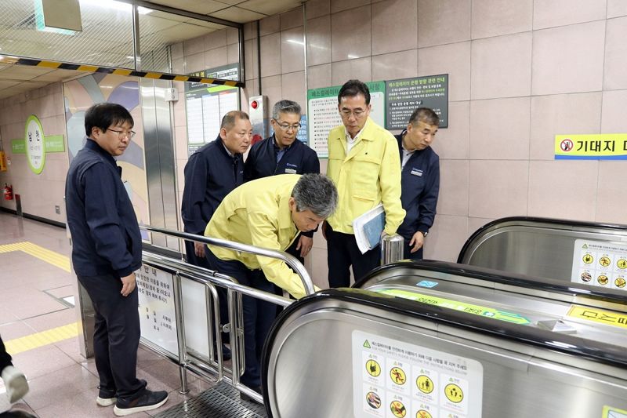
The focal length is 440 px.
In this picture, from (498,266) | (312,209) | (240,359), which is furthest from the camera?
(498,266)

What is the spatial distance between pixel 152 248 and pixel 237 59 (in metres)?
3.13

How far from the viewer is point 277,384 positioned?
1681 mm

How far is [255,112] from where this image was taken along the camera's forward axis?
16.0ft

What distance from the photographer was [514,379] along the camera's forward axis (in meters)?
1.09

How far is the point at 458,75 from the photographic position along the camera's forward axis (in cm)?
346

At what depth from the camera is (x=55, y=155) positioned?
8.69 m

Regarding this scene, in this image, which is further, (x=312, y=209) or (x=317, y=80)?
(x=317, y=80)

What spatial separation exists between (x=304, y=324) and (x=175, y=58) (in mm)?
4790

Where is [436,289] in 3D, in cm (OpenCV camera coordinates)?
(50, 33, 177)

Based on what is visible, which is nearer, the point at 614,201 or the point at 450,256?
the point at 614,201

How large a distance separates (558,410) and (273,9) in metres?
4.35

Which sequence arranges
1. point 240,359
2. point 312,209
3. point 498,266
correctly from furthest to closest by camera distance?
point 498,266 > point 240,359 > point 312,209

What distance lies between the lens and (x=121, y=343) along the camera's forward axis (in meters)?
2.45

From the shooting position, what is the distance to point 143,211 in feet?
22.2

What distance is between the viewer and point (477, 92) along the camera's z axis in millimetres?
3389

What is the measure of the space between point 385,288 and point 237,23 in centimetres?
404

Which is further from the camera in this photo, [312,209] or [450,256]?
[450,256]

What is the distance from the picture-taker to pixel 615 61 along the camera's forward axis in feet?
9.24

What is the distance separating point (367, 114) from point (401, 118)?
109cm

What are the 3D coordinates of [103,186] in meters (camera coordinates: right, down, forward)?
(-1.07, -0.12, 2.22)

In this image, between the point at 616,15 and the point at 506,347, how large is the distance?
2729mm

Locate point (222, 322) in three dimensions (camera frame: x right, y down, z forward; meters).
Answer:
(-0.67, 0.84, 3.22)
